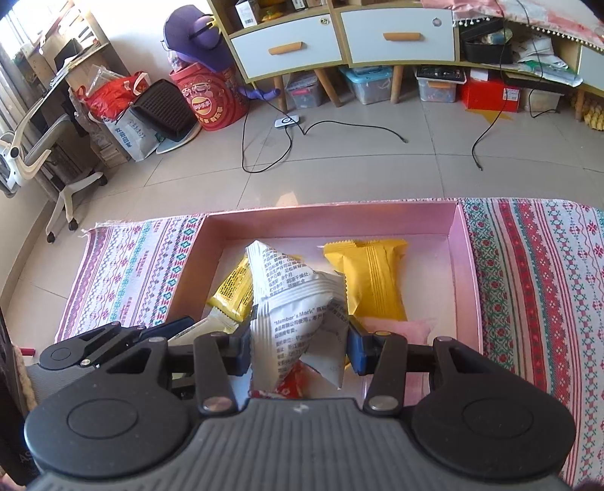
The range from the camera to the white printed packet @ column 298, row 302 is 11.4 cm.
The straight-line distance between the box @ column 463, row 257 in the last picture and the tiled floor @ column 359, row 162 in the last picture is 67.0 cm.
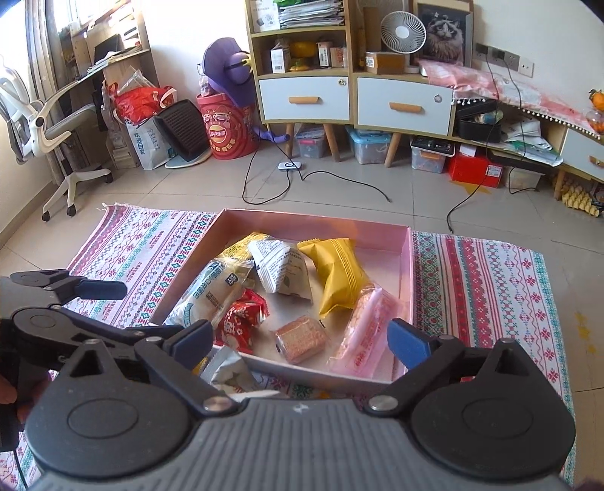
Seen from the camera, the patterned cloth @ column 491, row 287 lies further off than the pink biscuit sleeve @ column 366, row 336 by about 6.5 cm.
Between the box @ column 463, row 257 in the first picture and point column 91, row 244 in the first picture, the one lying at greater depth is point column 91, row 244 in the first picture.
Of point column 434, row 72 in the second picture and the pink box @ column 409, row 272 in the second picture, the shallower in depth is the pink box @ column 409, row 272 in the second picture.
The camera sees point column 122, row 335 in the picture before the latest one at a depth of 17.5 cm.
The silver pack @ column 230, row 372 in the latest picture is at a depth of 21.2 cm.
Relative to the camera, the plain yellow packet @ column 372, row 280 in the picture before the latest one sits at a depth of 19.2 cm.
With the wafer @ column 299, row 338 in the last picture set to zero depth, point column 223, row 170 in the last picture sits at 99.3 cm.
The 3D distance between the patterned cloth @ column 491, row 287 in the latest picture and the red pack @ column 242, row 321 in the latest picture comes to 30.2 cm.
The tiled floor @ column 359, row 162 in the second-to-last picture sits 80.2 cm from the camera.
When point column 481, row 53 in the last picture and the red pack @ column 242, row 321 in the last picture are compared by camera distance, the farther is point column 481, row 53 in the last picture.
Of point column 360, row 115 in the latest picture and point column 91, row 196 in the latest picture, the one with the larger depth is point column 91, row 196 in the latest picture.
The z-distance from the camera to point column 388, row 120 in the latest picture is 95.4 cm.
